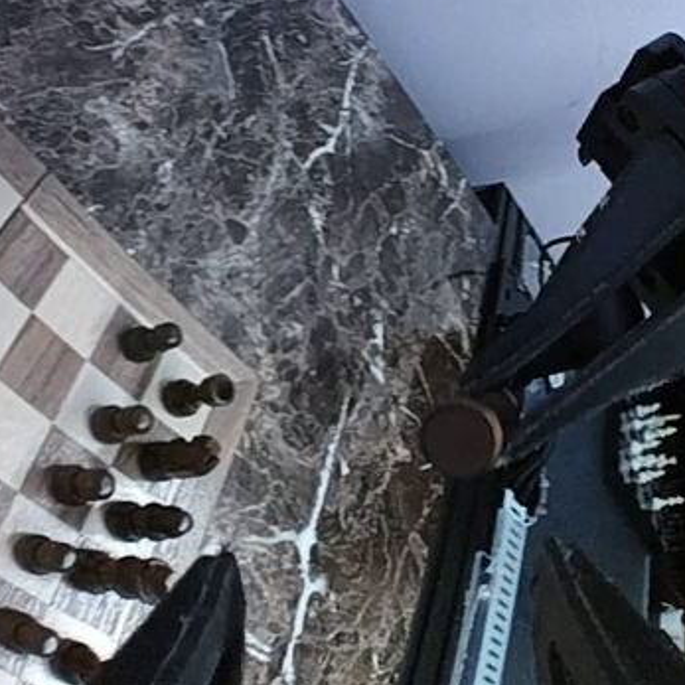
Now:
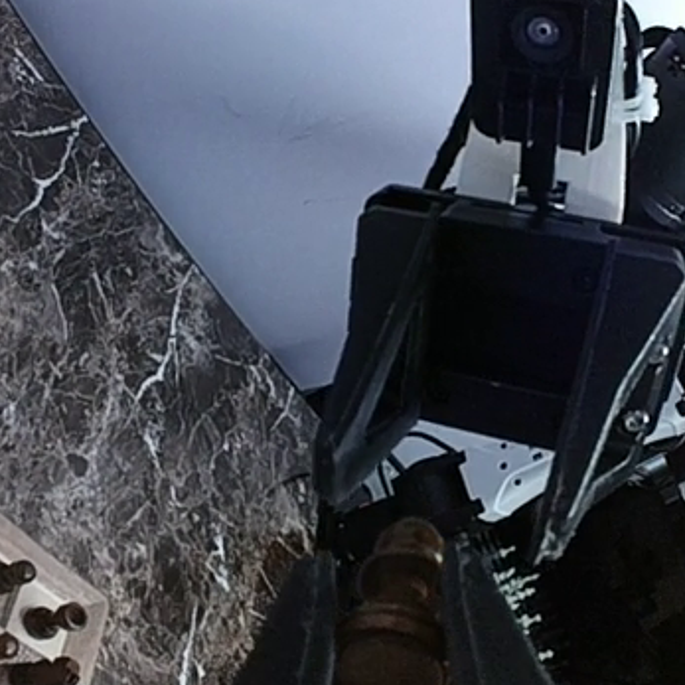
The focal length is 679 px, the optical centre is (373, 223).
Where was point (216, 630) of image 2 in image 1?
[365, 425]
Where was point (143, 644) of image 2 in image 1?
[288, 433]
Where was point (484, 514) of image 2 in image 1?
hidden
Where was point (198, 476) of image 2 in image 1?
[363, 258]
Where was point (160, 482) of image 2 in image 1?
[323, 259]
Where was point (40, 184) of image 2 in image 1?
out of view
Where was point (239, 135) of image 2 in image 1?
out of view
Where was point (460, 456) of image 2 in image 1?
hidden
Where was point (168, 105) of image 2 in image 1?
out of view
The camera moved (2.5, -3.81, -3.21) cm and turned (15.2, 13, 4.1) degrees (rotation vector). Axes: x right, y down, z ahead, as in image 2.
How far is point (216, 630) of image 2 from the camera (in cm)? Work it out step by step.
Match in image 1: (365, 425)
Lens distortion: too large to triangulate
Estimated depth ≈ 39.2 cm
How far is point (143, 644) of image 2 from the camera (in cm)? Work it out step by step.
Match in image 1: (288, 433)
Lens distortion: too large to triangulate
Estimated depth ≈ 33.1 cm
